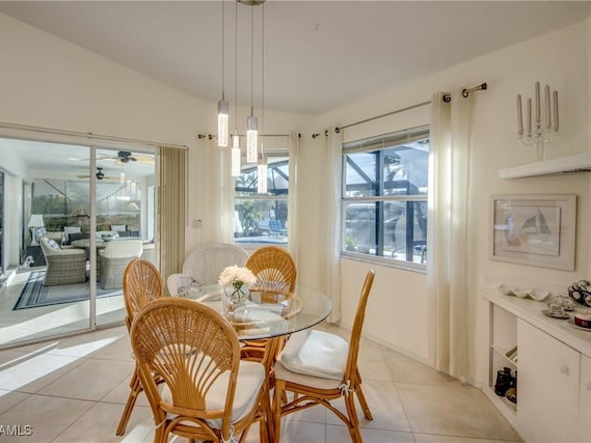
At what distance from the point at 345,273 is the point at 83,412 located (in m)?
2.69

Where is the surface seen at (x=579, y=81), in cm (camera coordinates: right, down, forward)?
(182, -90, 195)

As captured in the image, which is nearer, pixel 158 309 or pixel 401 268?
pixel 158 309

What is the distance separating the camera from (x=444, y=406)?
85.6 inches

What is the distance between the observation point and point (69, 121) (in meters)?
3.05

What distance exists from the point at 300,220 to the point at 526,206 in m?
2.41

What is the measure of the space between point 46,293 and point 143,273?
7.17 feet

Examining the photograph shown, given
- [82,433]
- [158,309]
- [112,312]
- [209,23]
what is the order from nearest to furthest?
[158,309]
[82,433]
[209,23]
[112,312]

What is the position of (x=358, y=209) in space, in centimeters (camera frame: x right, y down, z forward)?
(75, -15, 360)

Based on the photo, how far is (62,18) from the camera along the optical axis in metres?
2.58

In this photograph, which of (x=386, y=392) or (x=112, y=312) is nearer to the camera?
(x=386, y=392)

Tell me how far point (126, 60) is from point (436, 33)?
3031mm

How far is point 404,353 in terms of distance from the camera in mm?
2974

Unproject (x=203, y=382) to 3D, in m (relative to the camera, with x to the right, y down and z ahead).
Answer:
(-0.43, 0.76, 1.41)

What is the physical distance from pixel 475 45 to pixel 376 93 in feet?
3.55

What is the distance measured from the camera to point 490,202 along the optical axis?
2.37m

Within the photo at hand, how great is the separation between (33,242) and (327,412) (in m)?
3.34

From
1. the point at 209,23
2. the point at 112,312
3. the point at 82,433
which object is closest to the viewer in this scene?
the point at 82,433

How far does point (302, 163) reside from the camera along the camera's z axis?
3.99m

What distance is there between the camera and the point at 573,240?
76.1 inches

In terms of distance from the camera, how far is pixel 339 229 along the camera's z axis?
3645 millimetres

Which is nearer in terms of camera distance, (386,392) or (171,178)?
(386,392)

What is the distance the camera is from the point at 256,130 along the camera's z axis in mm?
1859
